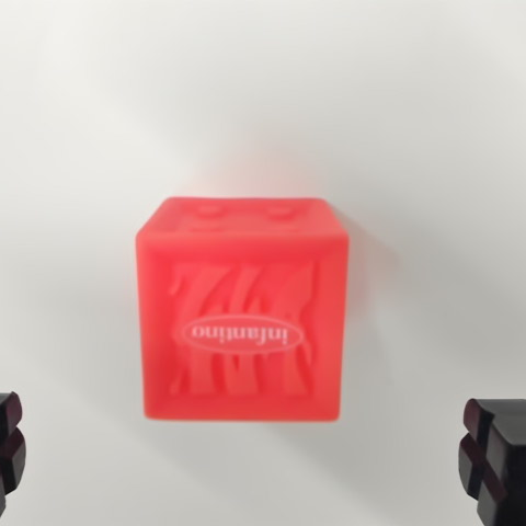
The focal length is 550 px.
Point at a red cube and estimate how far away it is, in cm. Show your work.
Pixel: (241, 276)
Endpoints: (140, 309), (344, 309)
Span in the image = 344 − 140 = 204 px
Real span ≈ 5.3 cm
Distance from the camera = focal length × real span ÷ span in the image = 550 × 5.3 ÷ 204 = 14.3 cm
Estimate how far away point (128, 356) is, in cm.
20.8
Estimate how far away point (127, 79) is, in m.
0.180
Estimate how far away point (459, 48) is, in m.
0.177
